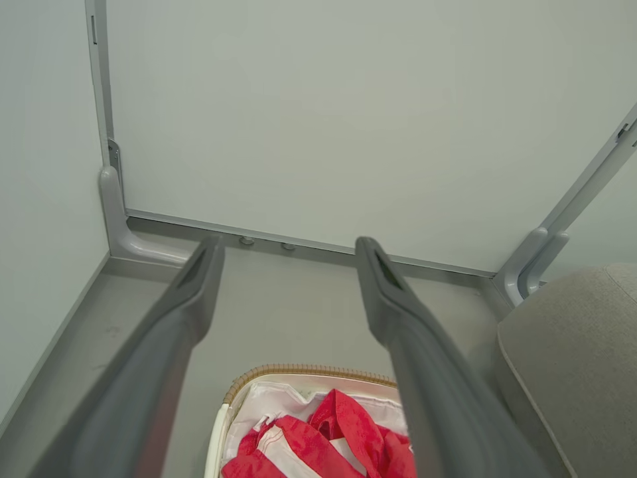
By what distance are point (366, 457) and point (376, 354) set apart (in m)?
0.29

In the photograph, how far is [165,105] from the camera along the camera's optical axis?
1.756 feet

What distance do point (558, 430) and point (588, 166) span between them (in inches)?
20.82

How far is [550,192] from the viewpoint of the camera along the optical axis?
29.45 inches

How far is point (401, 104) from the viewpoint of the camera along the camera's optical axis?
58.7cm

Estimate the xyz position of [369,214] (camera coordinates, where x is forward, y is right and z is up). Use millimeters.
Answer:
(737, 114, 57)

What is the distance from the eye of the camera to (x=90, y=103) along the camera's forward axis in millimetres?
401

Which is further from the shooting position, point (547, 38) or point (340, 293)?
point (340, 293)

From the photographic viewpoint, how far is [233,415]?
0.41 metres

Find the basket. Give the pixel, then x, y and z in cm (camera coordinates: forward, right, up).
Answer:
(306, 370), at (44.1, -1.6, -17.7)

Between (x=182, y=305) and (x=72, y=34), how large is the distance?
44.1 cm

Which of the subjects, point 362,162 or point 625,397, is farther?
point 362,162

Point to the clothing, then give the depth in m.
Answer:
(333, 431), 0.433 m

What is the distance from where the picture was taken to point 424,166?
67.5 centimetres

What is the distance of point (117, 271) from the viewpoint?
2.067 feet

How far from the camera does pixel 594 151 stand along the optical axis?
2.284 ft

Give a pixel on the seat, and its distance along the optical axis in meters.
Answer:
[605, 359], 0.472 meters

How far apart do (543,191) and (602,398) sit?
17.30 inches

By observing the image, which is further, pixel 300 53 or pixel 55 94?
pixel 300 53

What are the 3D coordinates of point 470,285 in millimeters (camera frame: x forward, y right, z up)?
(957, 425, -128)
